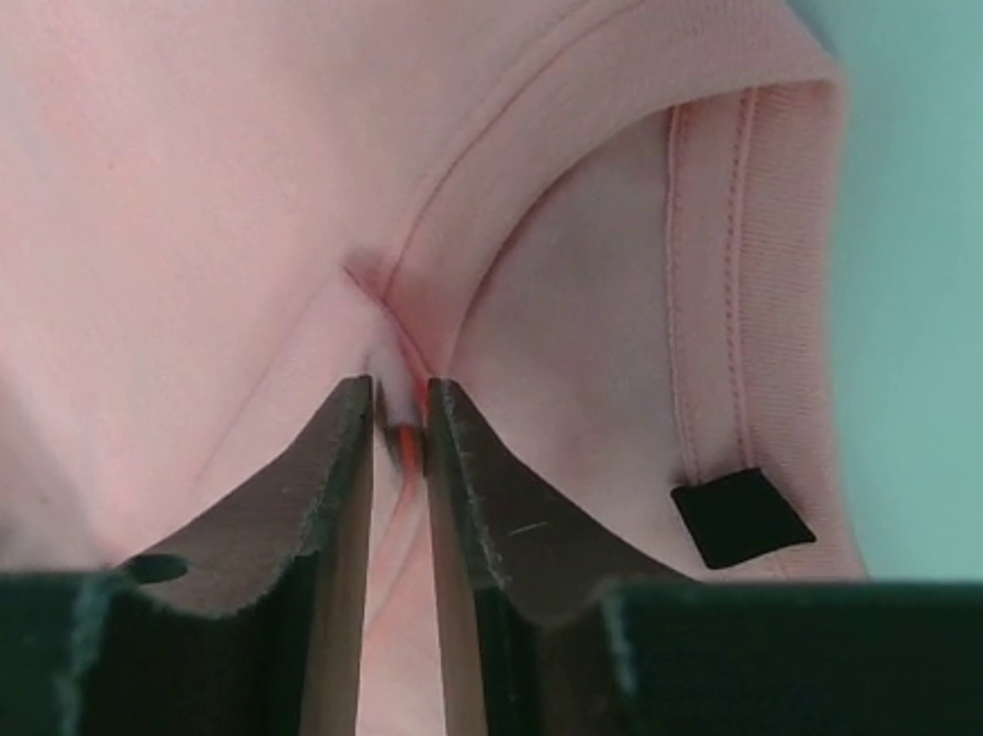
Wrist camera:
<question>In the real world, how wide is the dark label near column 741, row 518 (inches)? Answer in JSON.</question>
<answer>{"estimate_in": 0.7}</answer>
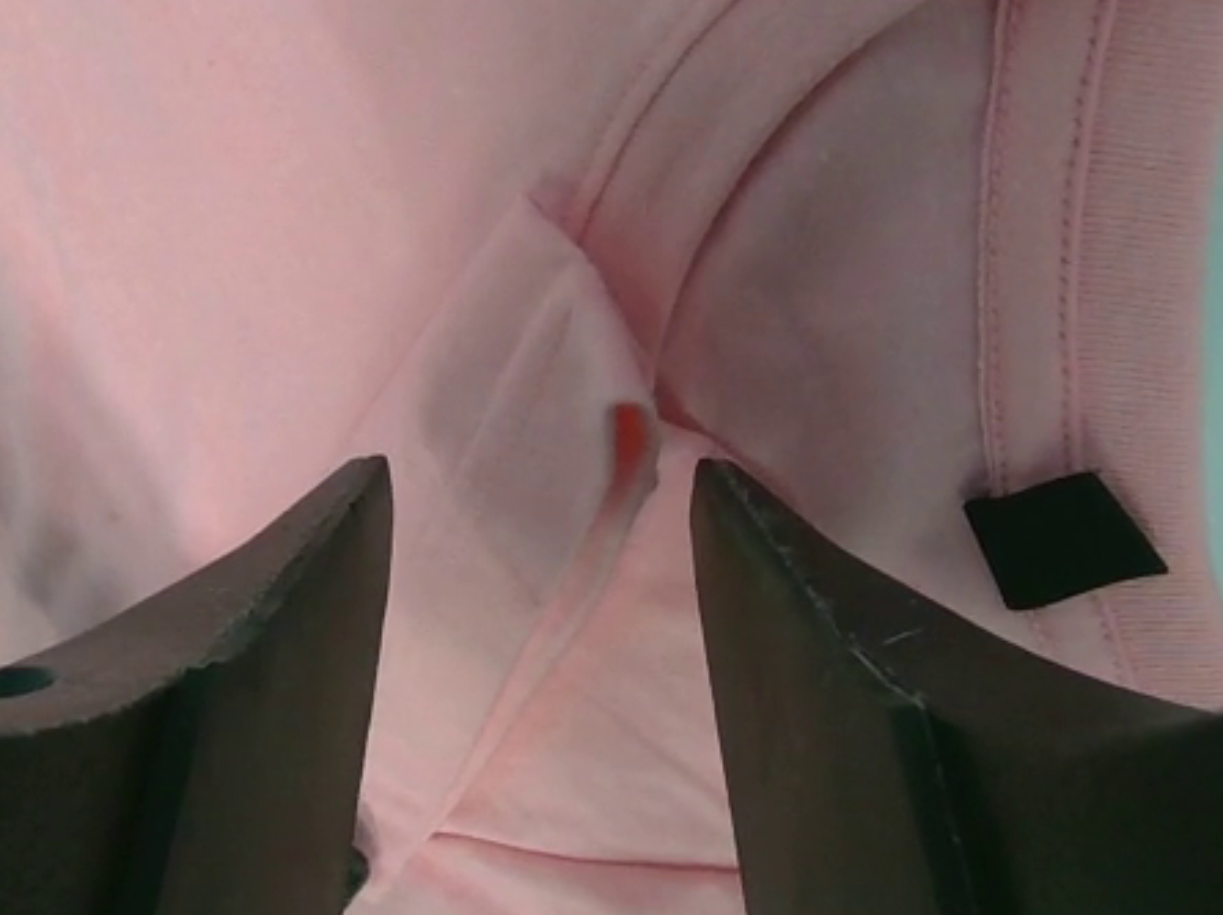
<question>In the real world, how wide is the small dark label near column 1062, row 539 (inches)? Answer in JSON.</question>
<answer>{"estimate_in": 0.7}</answer>
